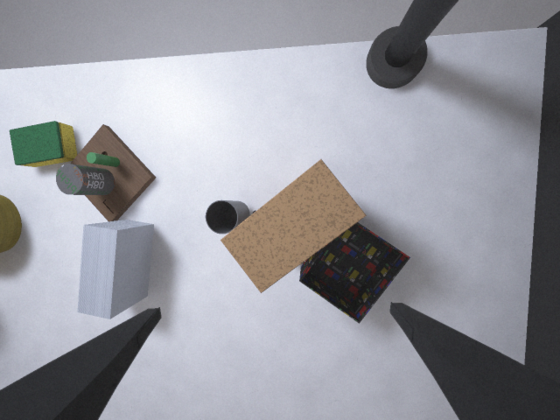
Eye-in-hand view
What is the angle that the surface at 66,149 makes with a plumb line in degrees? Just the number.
1
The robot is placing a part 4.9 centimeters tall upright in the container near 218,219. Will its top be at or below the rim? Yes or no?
yes
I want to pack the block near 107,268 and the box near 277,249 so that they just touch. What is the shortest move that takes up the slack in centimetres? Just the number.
21.1
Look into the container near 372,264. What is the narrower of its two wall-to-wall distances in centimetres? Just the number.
10.5
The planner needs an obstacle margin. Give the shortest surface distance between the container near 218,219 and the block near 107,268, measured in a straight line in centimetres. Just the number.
14.7
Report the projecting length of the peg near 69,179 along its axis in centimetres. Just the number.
6.3
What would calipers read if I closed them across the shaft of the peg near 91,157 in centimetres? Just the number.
1.9
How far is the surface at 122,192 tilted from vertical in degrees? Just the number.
90
